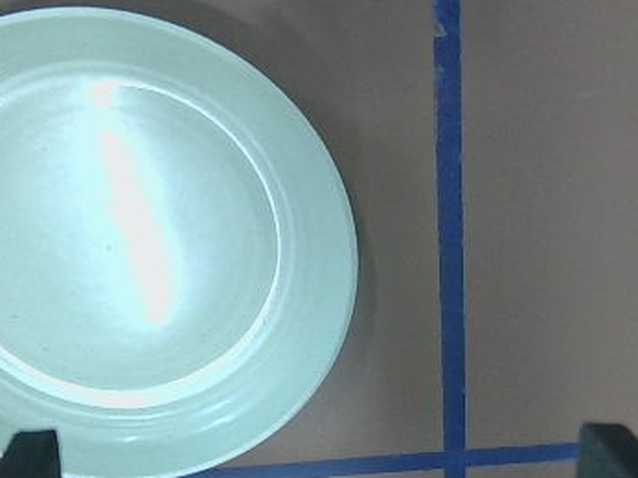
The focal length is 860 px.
Report the depth value at point x=245, y=17. Give it in millimeters. Roughly is fine. ~310 mm
Point x=624, y=256 to point x=245, y=17, how far? Give it in millimeters. Roughly is fine. ~178 mm
Give me the depth of point x=585, y=34. Give it in millimeters. Roughly is fine. ~318 mm
What distance is point x=624, y=256 from the camera at? Give it in millimeters. Roughly is fine. ~356 mm
Is point x=85, y=65 at less than 700 mm from the camera? Yes
